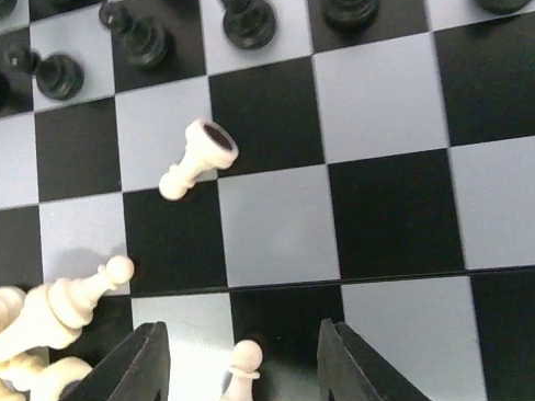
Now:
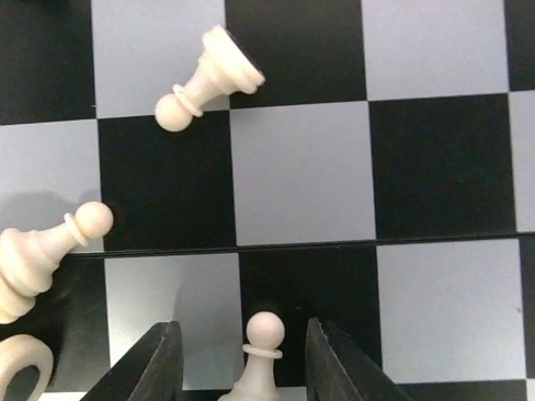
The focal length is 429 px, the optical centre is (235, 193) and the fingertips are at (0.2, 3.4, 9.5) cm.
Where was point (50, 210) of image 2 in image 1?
[92, 263]
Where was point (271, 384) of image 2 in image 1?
[249, 400]
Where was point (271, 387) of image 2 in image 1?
out of view
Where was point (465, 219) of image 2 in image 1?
[418, 260]
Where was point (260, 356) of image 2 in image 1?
[241, 376]
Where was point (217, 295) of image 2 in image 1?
[214, 327]
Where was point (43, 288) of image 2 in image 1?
[85, 322]
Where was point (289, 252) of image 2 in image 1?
[269, 291]
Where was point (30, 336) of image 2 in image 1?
[78, 358]
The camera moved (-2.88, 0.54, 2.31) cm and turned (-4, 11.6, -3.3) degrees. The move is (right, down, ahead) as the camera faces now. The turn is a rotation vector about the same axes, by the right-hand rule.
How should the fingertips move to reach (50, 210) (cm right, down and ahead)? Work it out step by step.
In image 1: (92, 263)
Lens distortion: small
Corrected for the turn = (92, 263) rotated by (4, -11.6, 3.3) degrees = (-15, 226)
Shift in x = -15 − 50 = -65 px
Pixels from centre = -15 − 235 = -250 px
Depth = (focal length × move right − pixels from centre × move ahead) ÷ shift = (429 × (-2.88) − (-250) × 2.31) ÷ (-65) = (-1235.52 − (-577.5)) ÷ (-65) = -658.02 ÷ (-65) = 10.1 cm
Right of the camera = (x − centre x) × depth ÷ focal length = (50 − 235) × 10.1 ÷ 429 = -4.4 cm
Down from the camera = (y − centre y) × depth ÷ focal length = (210 − 193) × 10.1 ÷ 429 = 0.4 cm
From the fingertips = (right, down, depth) − fingertips = (-4.4, 0.4, 10.1) − (0.2, 3.4, 9.5) = (-4.6, -3.0, 0.6) cm
Is that point where the fingertips would close? no
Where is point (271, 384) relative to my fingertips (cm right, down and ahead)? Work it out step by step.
In image 1: (249, 400)
Lens distortion: small
Corrected for the turn = (249, 400) rotated by (4, -11.6, 3.3) degrees = (151, 365)
Shift in x = 151 − 271 = -120 px
Pixels from centre = 151 − 235 = -84 px
Depth = (focal length × move right − pixels from centre × move ahead) ÷ shift = (429 × (-2.88) − (-84) × 2.31) ÷ (-120) = (-1235.52 − (-194.04)) ÷ (-120) = -1041.48 ÷ (-120) = 8.7 cm
Right of the camera = (x − centre x) × depth ÷ focal length = (271 − 235) × 8.7 ÷ 429 = 0.7 cm
Down from the camera = (y − centre y) × depth ÷ focal length = (384 − 193) × 8.7 ÷ 429 = 3.9 cm
From the fingertips = (right, down, depth) − fingertips = (0.7, 3.9, 8.7) − (0.2, 3.4, 9.5) = (0.5, 0.5, -0.8) cm
Is that point where the fingertips would close? yes
